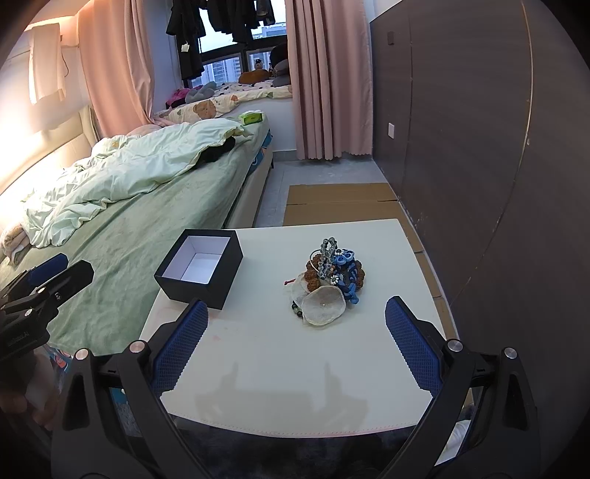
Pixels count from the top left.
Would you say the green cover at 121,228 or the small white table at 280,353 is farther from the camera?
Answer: Depth comparison of the green cover at 121,228 and the small white table at 280,353: the farther is the green cover.
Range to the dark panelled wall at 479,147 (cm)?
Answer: The dark panelled wall at 479,147 is at a depth of 48.9 cm.
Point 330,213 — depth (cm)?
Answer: The z-distance from the camera to point 330,213 is 125.7 cm.
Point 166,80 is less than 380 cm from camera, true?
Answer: yep
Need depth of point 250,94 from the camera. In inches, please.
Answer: The distance from the camera to point 250,94 is 60.8 in.
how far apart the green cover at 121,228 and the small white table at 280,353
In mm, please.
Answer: Going straight from the green cover at 121,228 to the small white table at 280,353 covers 596 mm.
